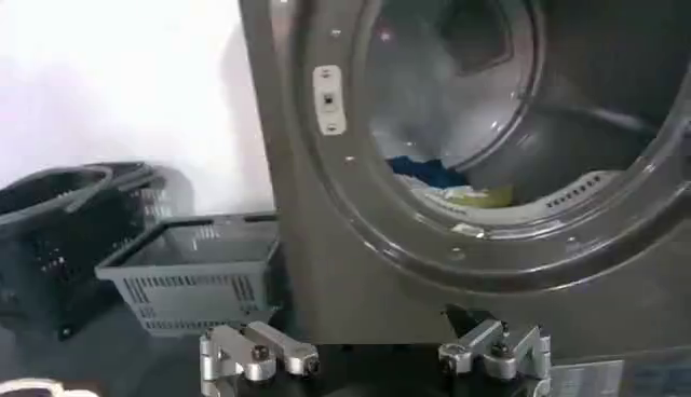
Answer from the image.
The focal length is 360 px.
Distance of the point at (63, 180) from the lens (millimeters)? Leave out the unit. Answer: 612
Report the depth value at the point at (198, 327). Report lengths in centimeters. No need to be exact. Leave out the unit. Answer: 50
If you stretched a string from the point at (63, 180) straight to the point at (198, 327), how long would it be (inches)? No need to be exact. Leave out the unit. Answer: 15
